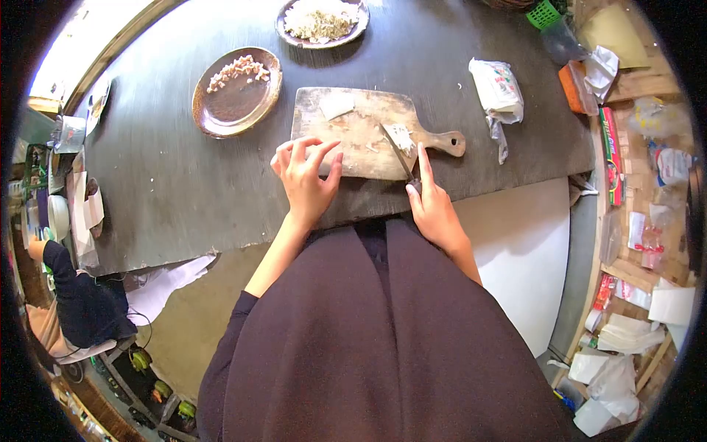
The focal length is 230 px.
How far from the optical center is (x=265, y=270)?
345mm

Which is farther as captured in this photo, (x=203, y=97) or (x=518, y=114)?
(x=518, y=114)

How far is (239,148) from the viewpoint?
369mm

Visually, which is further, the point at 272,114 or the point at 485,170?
the point at 485,170

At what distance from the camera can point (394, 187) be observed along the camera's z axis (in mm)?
405

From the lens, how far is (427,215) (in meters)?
0.322

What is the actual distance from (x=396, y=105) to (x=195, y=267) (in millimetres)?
1321

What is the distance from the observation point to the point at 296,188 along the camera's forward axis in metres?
0.319

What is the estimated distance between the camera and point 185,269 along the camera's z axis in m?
0.913

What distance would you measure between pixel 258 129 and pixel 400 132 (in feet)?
0.846

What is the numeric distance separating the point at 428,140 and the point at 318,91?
214 mm

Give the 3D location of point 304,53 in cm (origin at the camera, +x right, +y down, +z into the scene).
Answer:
(-10.4, -32.3, 35.2)

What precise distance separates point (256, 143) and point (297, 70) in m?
0.163

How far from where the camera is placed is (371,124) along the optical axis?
370 mm

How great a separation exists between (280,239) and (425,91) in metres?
0.378

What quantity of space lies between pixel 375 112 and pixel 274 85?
0.626 feet

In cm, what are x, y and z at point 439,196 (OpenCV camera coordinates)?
(12.2, -3.3, 32.4)

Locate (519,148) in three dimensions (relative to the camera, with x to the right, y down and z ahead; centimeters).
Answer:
(36.8, -15.9, 40.4)

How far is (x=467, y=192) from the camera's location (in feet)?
1.353

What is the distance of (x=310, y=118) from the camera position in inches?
14.19
